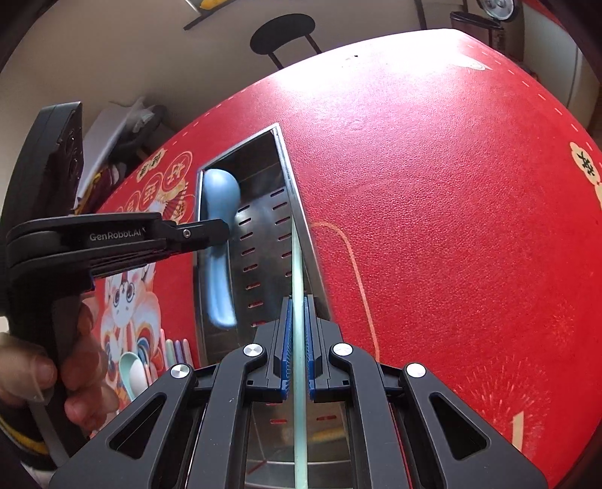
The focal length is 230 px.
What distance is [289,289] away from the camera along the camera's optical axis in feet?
0.567

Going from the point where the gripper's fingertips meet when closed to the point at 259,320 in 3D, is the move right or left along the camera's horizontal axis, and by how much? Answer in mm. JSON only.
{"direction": "left", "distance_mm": 30}

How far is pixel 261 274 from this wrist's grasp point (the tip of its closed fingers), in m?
0.068

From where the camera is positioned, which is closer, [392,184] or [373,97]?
[392,184]

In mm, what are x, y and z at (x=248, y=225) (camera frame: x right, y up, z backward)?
(-45, 23, -213)

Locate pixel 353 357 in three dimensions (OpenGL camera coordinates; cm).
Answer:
(1.9, -3.7, -7.2)

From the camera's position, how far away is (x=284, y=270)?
180 mm

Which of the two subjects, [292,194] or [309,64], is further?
[309,64]

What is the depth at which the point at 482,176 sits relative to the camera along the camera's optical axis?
138 millimetres

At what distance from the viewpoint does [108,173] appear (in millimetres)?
632

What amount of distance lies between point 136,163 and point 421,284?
113.0cm

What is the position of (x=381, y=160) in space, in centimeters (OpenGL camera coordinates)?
(7.3, 7.8, -18.1)

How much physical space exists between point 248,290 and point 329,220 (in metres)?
0.087

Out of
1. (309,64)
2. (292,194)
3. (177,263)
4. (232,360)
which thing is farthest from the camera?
(309,64)

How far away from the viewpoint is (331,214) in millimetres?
182

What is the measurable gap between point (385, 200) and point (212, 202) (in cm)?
13.5

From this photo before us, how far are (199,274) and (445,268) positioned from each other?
0.176 m

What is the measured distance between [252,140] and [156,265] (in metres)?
0.192

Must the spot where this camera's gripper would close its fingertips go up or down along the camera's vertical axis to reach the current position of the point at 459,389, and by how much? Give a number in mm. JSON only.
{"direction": "down", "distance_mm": 52}

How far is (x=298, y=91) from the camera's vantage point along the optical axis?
271 millimetres

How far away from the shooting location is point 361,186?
0.180 meters

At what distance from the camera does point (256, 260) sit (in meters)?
0.195

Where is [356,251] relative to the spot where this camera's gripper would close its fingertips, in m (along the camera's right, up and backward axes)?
(0.042, 0.035, -0.034)

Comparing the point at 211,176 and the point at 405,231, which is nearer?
the point at 405,231

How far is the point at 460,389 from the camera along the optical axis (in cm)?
10.0

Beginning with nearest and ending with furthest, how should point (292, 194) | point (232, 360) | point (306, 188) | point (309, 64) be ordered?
point (232, 360)
point (292, 194)
point (306, 188)
point (309, 64)

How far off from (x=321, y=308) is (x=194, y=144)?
1.138ft
